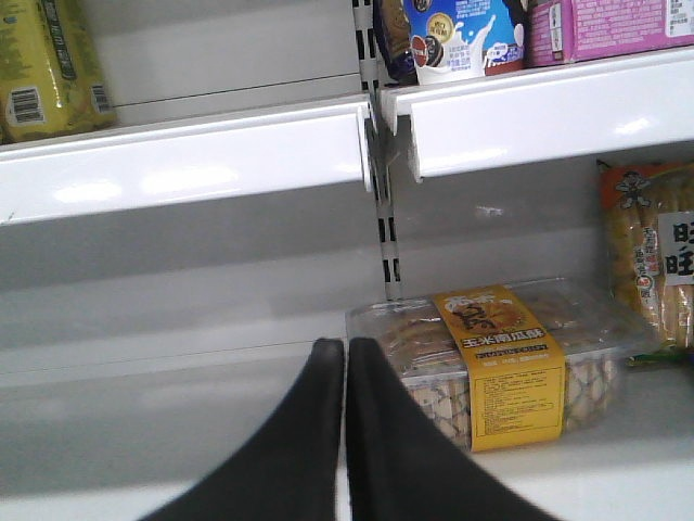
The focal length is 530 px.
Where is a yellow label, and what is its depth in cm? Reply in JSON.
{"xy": [487, 358], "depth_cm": 43.3}
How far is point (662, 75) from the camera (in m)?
0.21
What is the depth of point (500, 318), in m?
0.49
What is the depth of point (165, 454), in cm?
53.0
